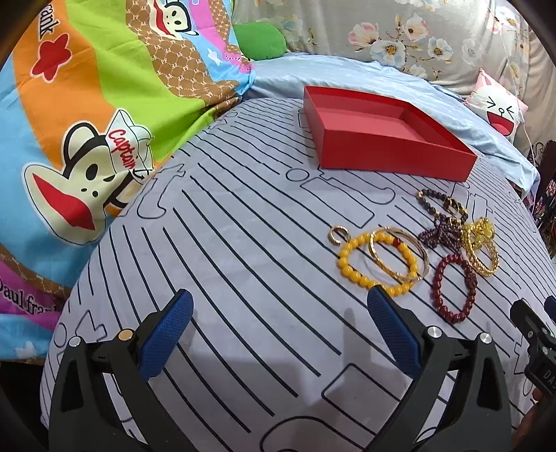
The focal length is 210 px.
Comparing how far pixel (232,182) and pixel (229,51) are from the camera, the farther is pixel (229,51).
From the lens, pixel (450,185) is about 22.3 centimeters away.
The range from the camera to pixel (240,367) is 10.6 centimeters.
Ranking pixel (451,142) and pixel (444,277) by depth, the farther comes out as pixel (451,142).
